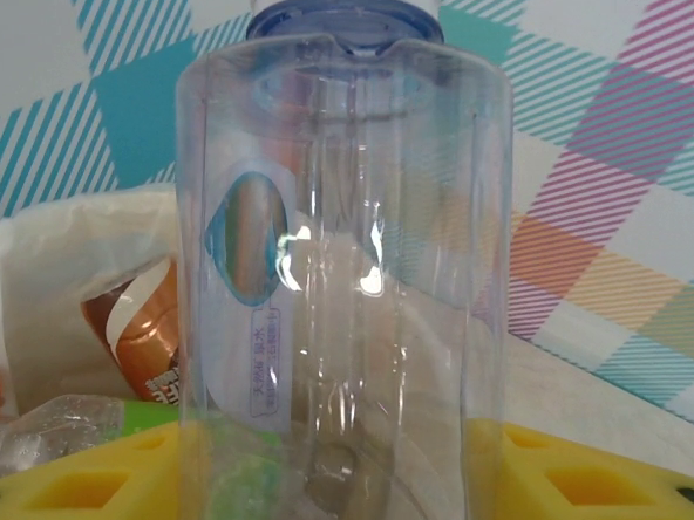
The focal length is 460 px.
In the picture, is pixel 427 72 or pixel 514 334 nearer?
pixel 427 72

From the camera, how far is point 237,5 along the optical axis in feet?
1.136

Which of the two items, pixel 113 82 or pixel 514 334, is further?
pixel 514 334

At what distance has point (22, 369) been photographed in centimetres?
25.4

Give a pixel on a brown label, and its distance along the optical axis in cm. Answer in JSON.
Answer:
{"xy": [140, 332], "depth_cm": 24.5}

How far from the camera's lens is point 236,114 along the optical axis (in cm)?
6.3

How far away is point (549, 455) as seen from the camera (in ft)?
0.241

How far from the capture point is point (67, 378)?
306mm

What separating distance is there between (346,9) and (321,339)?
0.044m

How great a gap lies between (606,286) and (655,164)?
15.3cm

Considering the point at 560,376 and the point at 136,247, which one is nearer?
the point at 136,247

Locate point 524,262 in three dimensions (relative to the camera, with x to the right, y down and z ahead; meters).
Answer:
(0.213, 0.004, 0.560)

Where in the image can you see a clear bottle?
(344, 281)

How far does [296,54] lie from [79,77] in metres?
0.250

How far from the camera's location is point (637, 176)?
446 millimetres

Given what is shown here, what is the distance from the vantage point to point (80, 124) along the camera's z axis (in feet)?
0.875

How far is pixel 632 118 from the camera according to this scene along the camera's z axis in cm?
42.0

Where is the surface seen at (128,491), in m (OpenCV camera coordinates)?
(-0.030, 0.032, 0.061)

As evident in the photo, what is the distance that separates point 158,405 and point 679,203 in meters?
0.481
